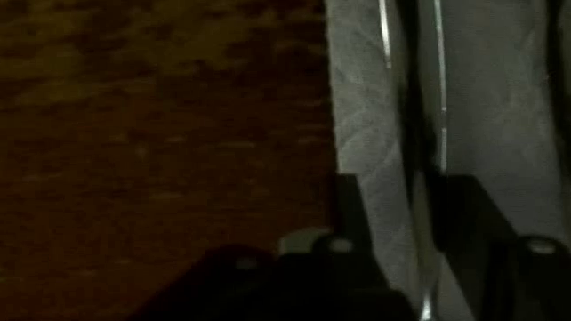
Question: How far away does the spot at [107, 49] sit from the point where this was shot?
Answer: I'd say 16.0 cm.

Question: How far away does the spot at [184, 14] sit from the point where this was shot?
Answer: I'd say 15.7 cm.

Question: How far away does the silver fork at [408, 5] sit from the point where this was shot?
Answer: I'd say 15.5 cm.

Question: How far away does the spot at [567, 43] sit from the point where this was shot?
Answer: I'd say 15.7 cm.

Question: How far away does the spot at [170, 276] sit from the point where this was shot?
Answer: I'd say 18.8 cm.

